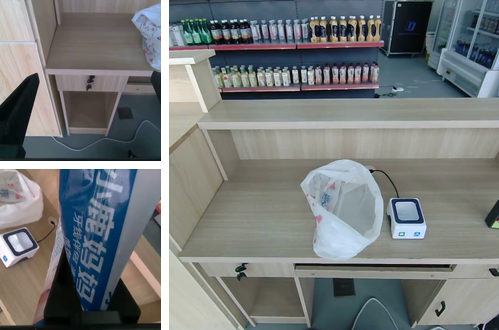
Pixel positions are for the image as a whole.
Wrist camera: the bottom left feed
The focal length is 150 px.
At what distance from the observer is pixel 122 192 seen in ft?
0.16

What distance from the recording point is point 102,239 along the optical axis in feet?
0.19

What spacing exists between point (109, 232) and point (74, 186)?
0.03 meters

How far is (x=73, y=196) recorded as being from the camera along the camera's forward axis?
0.06 metres

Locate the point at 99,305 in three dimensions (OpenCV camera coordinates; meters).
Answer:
(0.009, 0.026, 0.067)

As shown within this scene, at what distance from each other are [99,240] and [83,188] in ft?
0.07

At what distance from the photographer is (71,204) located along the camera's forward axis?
0.06 m

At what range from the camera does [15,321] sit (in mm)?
393

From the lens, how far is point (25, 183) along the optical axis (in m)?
0.57

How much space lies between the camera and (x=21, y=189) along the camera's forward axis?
0.57 m

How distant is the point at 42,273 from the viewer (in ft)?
1.72

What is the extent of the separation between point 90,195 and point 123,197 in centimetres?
1.3

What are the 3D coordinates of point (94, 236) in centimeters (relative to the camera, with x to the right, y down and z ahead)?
(0.6, -0.5, 5.8)

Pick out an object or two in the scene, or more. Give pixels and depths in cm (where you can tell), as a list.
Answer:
- pouch [99,235]: 5.7 cm
- scanner [16,246]
